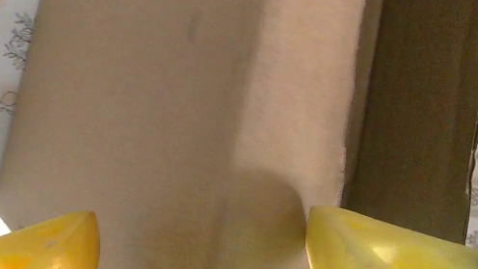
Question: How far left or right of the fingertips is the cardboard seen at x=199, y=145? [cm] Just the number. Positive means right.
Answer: -0.1

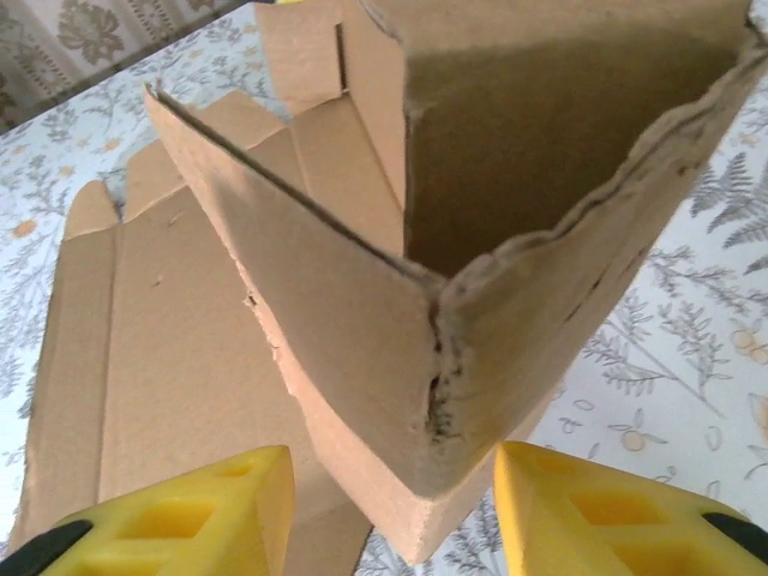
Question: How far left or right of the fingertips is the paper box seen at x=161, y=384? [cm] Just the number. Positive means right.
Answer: -13.8

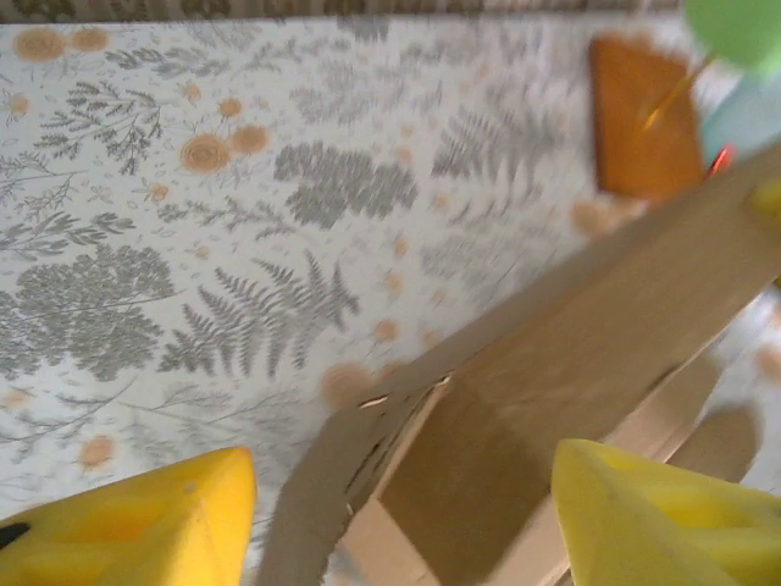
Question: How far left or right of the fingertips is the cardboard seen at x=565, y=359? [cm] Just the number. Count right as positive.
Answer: +5.3

